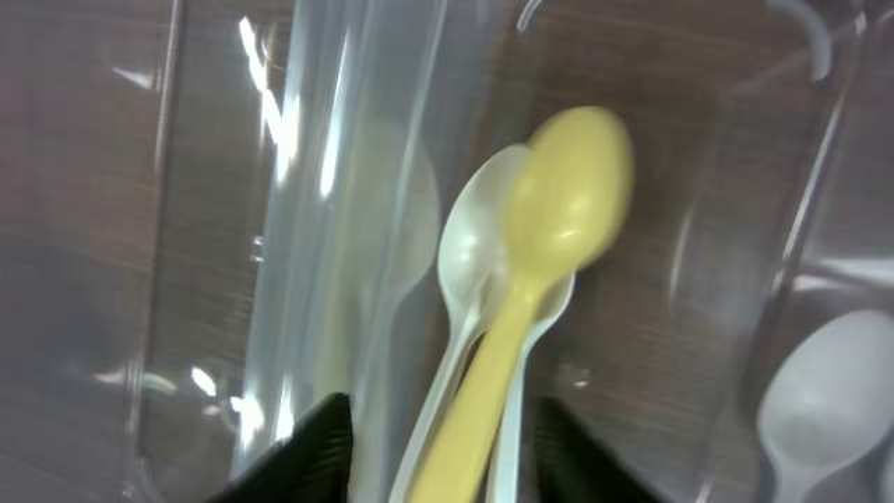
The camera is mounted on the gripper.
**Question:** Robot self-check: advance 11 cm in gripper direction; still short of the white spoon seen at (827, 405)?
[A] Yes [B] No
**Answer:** [B]

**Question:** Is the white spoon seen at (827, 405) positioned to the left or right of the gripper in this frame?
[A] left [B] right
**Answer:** [B]

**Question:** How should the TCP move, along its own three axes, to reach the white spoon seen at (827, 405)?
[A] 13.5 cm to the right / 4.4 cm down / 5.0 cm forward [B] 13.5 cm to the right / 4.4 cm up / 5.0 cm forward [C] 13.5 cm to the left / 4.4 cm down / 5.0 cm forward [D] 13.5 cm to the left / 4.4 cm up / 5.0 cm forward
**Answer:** [A]

